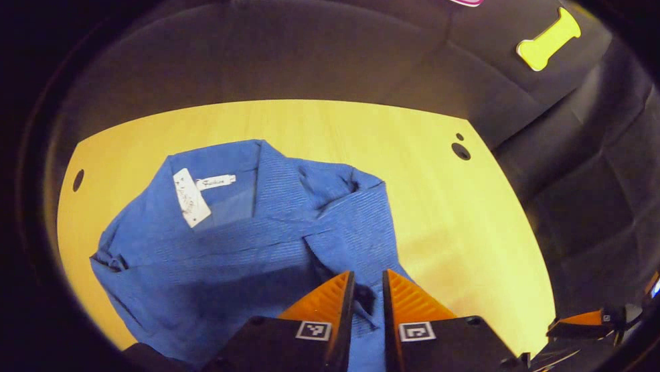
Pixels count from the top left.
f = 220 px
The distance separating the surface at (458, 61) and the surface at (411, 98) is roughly 13 centimeters.
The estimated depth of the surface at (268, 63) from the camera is 24 centimeters.
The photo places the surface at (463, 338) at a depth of 5 centimeters.
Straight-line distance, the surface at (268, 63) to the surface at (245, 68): 3 centimeters.
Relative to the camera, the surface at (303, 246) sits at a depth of 21 centimeters.
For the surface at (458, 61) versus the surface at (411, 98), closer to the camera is the surface at (458, 61).
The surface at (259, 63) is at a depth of 24 centimeters.
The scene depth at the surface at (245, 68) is 24 centimeters.
